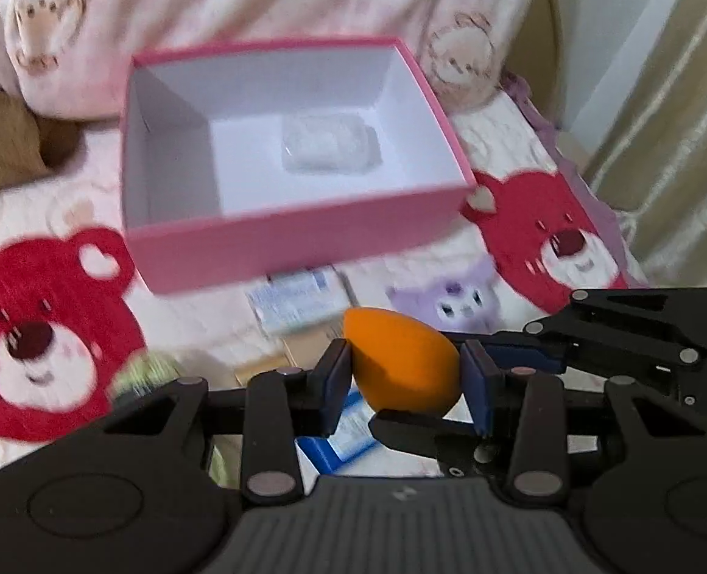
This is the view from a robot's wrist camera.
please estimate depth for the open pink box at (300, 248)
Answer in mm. 373 millimetres
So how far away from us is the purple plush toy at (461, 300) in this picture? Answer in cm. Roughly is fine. 39 centimetres
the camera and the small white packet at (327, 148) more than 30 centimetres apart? Yes
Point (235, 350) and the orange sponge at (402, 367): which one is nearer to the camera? The orange sponge at (402, 367)
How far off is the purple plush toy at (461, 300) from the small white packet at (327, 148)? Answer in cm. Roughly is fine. 20 centimetres
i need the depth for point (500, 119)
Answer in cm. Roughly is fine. 56 centimetres
